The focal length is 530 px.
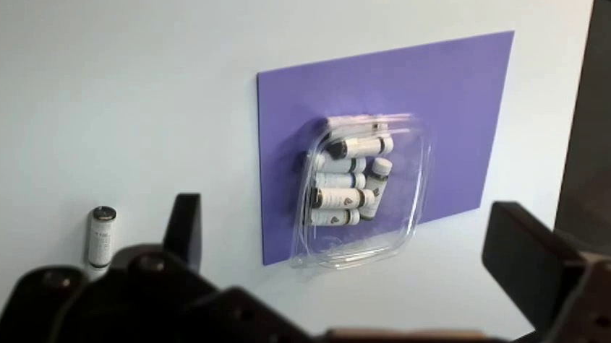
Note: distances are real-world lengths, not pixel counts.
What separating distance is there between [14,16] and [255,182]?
0.30 metres

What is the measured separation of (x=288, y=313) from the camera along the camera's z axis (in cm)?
73.0

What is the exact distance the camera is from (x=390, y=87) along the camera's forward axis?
0.61 metres

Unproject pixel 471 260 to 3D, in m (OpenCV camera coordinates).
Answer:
(0.247, 0.134, 0.838)

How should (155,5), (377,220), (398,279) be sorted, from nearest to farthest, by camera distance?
(155,5), (377,220), (398,279)

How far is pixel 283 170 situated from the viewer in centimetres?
61.0

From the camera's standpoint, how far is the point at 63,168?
49.7 cm

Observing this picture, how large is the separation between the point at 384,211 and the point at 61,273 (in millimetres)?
618

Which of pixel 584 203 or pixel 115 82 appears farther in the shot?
pixel 584 203

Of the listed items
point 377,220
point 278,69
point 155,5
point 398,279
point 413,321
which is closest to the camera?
point 155,5

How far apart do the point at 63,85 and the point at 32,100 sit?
30mm

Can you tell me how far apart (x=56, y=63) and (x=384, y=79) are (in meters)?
0.35

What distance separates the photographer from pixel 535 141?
76.3 cm

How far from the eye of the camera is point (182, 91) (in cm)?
51.2

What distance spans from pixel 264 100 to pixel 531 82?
14.28 inches

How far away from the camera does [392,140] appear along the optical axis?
62.8 centimetres

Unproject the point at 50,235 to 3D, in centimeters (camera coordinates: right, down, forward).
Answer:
(-26.3, 6.6, 52.4)

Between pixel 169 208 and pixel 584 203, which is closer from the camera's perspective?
pixel 169 208

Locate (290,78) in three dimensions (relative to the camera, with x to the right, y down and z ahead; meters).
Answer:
(-0.017, -0.098, 0.556)

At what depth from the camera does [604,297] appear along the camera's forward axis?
0.11 m

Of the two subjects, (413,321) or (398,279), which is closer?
(398,279)

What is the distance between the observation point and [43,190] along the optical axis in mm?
499

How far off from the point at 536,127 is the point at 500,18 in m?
0.19
